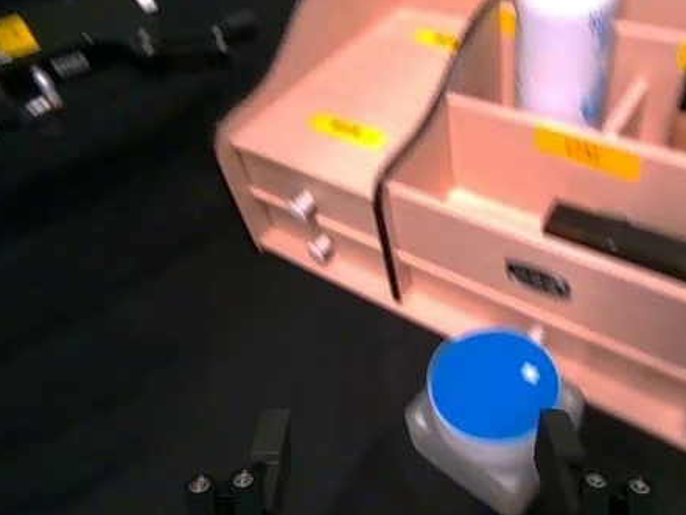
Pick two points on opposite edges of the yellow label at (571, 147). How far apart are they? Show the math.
True span ≈ 5.1 cm
Edge pixels: (533, 135), (641, 171)
Span in the image = √((641 - 533)² + (171 - 135)²) = 114 px
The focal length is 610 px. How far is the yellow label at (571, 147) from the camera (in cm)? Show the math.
Distance = focal length × true span / span in the image = 610 × 5.1 / 114 = 27.3 cm
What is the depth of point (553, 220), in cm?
29.4
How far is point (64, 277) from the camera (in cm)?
41.0
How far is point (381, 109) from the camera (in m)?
0.347
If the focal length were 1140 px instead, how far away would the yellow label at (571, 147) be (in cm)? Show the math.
Distance = focal length × true span / span in the image = 1140 × 5.1 / 114 = 51.0 cm
